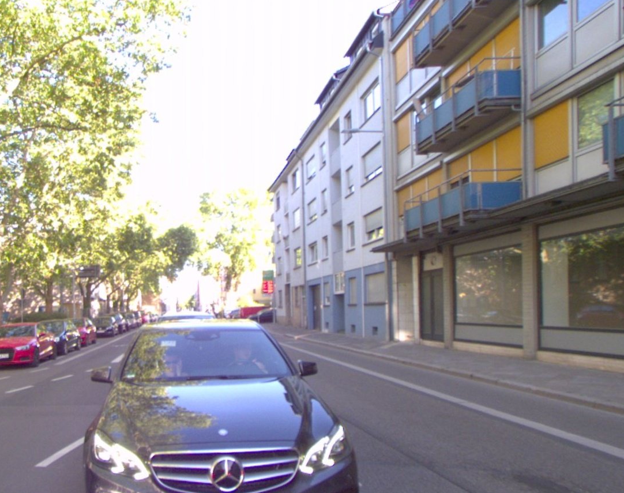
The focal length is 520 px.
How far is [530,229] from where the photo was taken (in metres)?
15.0

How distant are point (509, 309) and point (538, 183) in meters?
5.42

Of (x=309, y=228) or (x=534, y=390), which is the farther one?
(x=309, y=228)

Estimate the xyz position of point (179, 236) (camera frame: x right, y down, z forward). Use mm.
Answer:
(-13989, -1137, 53454)

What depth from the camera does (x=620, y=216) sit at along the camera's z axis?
41.0ft

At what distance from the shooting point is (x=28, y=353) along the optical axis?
1398 cm

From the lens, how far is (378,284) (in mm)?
24912

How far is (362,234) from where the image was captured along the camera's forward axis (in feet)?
87.0

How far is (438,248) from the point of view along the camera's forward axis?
63.2ft

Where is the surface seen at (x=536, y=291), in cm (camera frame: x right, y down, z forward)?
(516, 123, 1469)

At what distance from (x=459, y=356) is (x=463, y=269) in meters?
2.97

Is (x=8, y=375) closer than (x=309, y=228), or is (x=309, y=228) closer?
(x=8, y=375)

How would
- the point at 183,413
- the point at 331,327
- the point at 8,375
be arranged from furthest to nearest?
1. the point at 331,327
2. the point at 8,375
3. the point at 183,413

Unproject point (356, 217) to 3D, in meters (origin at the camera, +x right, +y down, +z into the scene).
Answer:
(1.78, -1.32, 27.44)

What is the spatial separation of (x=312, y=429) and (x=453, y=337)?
1531 centimetres

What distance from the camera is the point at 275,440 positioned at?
10.9ft

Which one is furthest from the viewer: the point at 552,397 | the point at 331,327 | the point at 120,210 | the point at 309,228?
the point at 309,228

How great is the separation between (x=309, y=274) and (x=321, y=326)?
4533 mm

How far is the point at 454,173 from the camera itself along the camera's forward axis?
18.8 m

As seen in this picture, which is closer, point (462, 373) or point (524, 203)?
point (462, 373)

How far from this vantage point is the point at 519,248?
15489 mm

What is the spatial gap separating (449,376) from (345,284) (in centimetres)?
1572

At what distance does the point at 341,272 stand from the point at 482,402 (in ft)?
65.8
